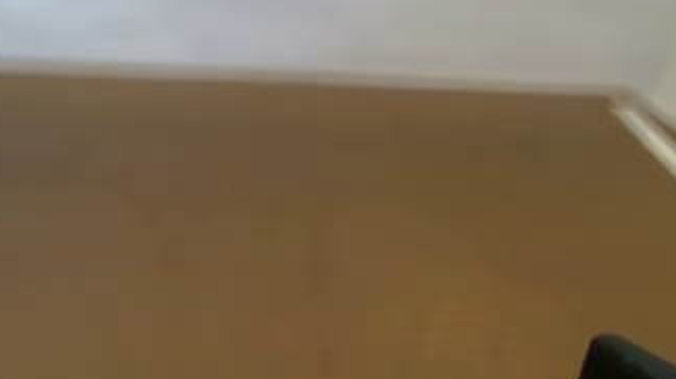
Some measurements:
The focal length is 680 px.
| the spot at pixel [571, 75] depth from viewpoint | 75.9 centimetres |
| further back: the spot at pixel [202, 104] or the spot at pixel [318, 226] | the spot at pixel [202, 104] |
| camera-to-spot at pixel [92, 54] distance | 59.0 centimetres |
